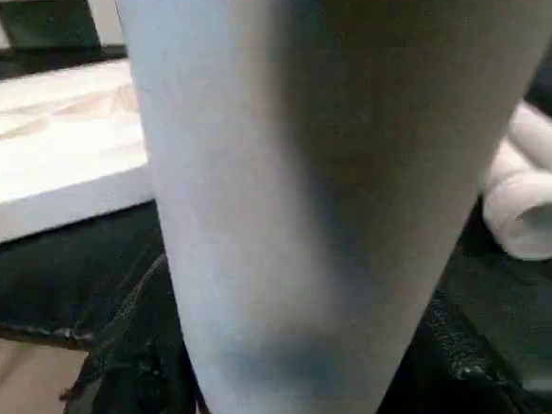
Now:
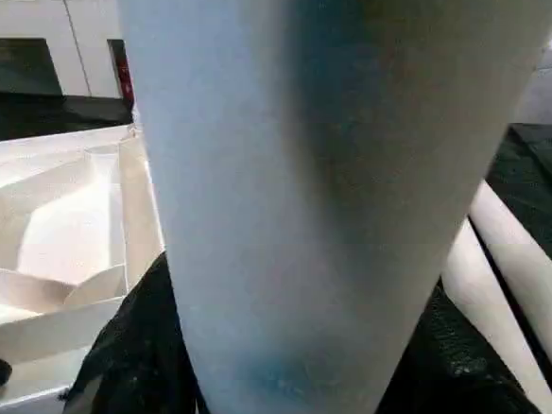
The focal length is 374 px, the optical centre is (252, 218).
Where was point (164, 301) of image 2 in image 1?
on the gripper
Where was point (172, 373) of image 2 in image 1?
on the gripper
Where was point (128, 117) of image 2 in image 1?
hidden
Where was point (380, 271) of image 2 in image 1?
on the gripper
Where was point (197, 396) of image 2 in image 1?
on the gripper
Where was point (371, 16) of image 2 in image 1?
on the gripper
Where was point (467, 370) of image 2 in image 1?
on the gripper
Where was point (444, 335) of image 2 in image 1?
on the gripper
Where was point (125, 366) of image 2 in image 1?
on the gripper
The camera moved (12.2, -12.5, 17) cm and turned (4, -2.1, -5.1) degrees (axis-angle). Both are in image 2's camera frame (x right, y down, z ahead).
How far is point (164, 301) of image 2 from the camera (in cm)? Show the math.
Same point in image 1: it moves with the camera, so can't triangulate
Estimated depth ≈ 8.0 cm
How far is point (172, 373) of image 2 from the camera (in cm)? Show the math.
Same point in image 1: it moves with the camera, so can't triangulate
Estimated depth ≈ 7.0 cm
